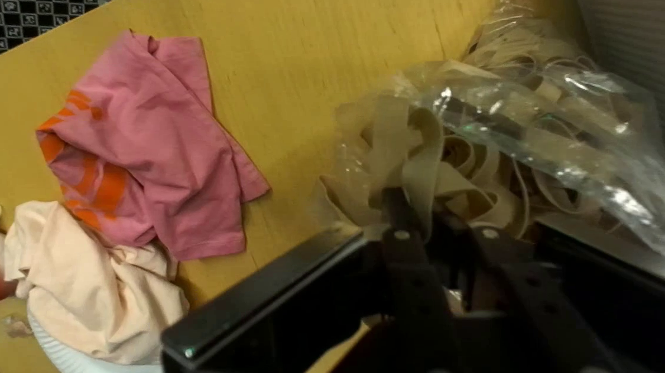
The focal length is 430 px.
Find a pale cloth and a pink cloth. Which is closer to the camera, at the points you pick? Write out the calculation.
Pale cloth: at (99, 290), depth ≈ 41.7 cm
Pink cloth: at (159, 176), depth ≈ 37.4 cm
Comparison: 37.4 < 41.7
Closer to the camera: pink cloth
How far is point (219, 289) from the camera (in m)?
0.477
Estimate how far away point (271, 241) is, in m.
0.442
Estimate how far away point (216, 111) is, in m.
0.401
